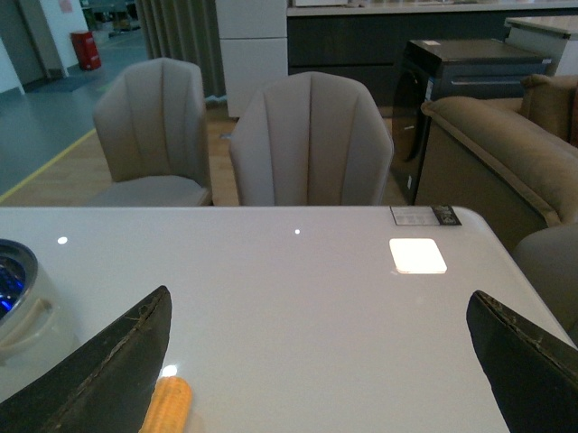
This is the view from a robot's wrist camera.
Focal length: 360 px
I want to know how far the point at (460, 275) is from the camera.
A) 25.2 in B) 14.2 in
-> A)
From where the camera sits, does the point at (37, 308) lie nearer than the point at (222, 278)?
A) Yes B) No
-> A)
depth of the point at (482, 338)
A) 6.3 in B) 3.7 in
-> B)
Please tell me the depth of the point at (33, 262) as seen from the camera.
A) 10.4 in B) 17.0 in C) 3.9 in D) 6.3 in
-> B)
Range to the point at (200, 271)?
A) 25.8 in B) 2.4 in C) 5.4 in D) 11.8 in
-> A)
